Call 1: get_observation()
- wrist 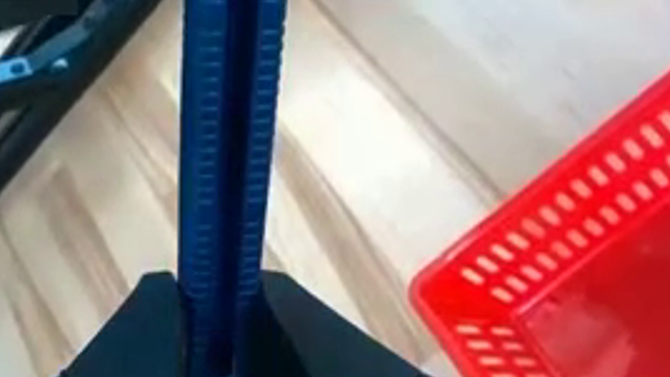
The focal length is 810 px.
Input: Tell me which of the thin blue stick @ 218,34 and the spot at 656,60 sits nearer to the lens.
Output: thin blue stick @ 218,34
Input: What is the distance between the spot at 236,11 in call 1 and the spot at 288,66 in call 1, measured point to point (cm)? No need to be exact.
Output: 36
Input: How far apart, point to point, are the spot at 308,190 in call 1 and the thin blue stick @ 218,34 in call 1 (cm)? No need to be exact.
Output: 33
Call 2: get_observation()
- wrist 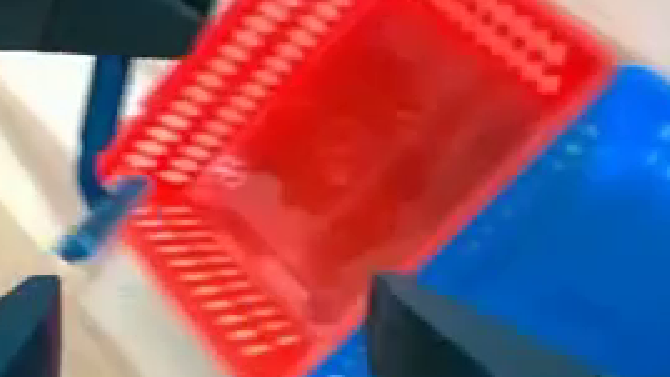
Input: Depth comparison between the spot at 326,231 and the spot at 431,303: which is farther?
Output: spot at 326,231
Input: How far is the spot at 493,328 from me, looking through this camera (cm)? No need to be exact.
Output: 9
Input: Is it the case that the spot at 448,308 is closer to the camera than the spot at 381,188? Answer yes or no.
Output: Yes
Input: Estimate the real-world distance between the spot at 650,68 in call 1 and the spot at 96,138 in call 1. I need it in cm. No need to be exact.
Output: 31
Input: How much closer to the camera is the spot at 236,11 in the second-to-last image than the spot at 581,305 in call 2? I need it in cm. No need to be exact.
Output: 22
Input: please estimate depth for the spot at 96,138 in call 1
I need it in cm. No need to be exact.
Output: 51
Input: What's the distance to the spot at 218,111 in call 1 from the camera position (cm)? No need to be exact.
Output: 9
